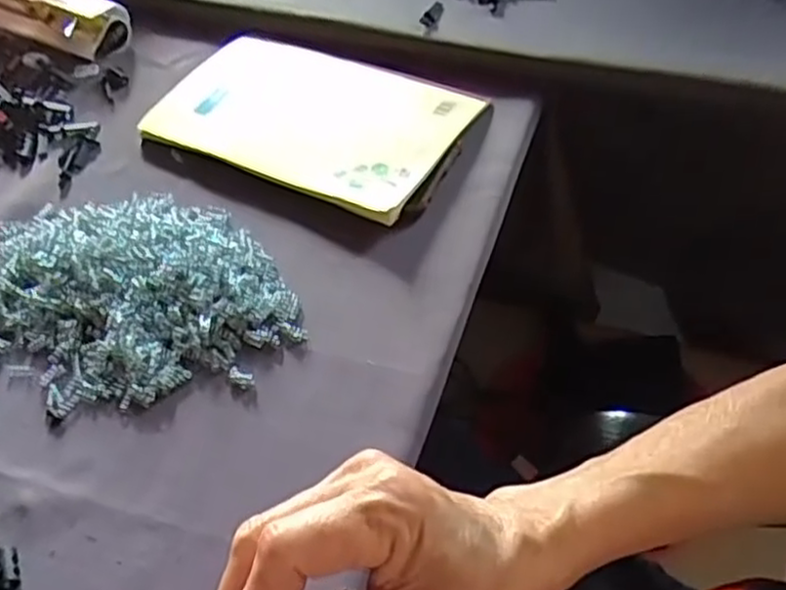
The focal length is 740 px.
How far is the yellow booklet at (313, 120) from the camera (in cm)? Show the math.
Opposite edges: (138, 128), (488, 102)
True size ~ 24.0 cm
Size in the image = sqrt((488 - 138)**2 + (128 - 102)**2) = 351 px
Distance = focal length * true size / size in the image = 740 * 24.0 / 351 = 50.6 cm
